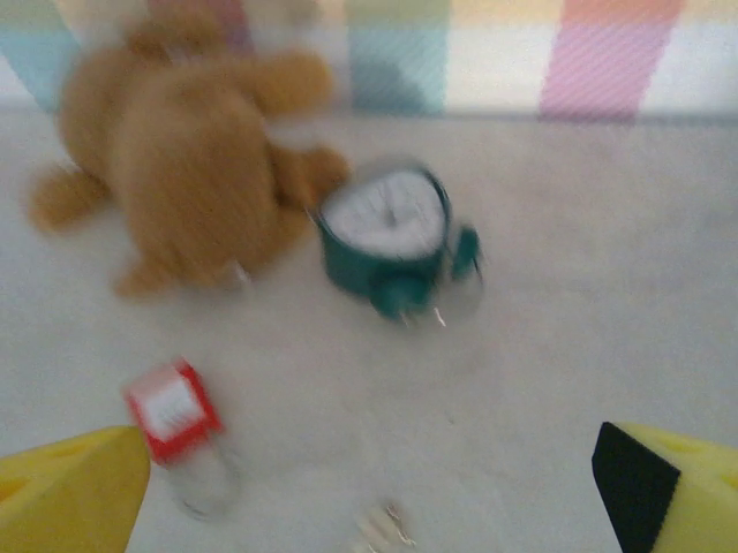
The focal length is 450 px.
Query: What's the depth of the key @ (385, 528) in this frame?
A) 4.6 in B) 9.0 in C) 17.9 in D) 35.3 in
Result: B)
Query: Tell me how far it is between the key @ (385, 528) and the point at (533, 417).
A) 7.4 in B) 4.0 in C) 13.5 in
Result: B)
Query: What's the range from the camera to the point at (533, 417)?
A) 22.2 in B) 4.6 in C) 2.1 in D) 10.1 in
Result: D)
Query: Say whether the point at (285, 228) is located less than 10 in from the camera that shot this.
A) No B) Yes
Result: A)
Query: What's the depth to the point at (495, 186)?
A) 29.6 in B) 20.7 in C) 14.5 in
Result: C)
